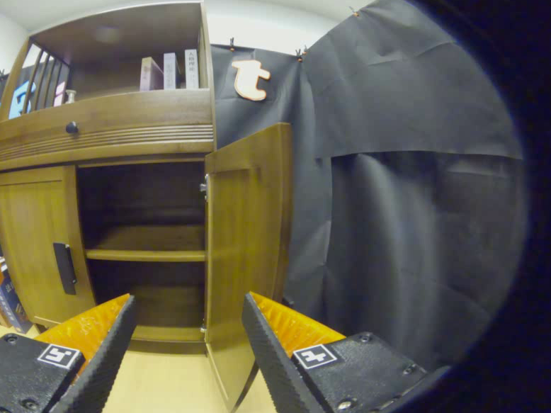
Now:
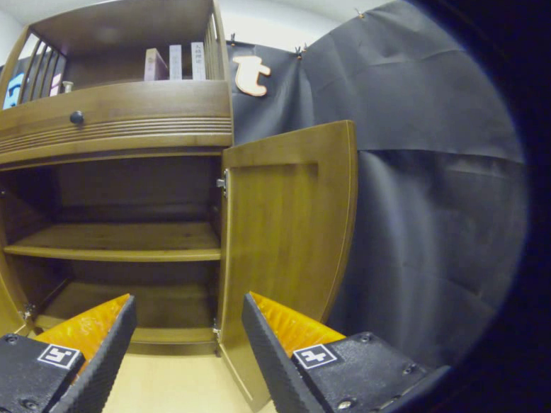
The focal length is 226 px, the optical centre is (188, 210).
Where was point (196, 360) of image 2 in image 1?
[187, 359]
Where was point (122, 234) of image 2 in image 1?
[119, 236]
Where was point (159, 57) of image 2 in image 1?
[155, 65]
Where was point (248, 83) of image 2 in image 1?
[247, 88]
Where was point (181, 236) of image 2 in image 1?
[173, 238]
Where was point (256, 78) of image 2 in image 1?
[256, 82]
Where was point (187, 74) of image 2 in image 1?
[181, 82]
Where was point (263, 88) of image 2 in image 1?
[263, 93]
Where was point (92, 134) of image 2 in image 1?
[86, 143]
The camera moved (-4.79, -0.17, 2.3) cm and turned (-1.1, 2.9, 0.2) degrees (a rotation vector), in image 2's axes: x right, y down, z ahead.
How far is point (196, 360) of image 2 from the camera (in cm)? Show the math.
Match in image 1: (187, 359)
Lens distortion: too large to triangulate
Depth by eye ≈ 46.4 cm
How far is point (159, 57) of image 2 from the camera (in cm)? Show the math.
Match in image 1: (155, 65)
Lens distortion: too large to triangulate
Depth by eye ≈ 56.2 cm
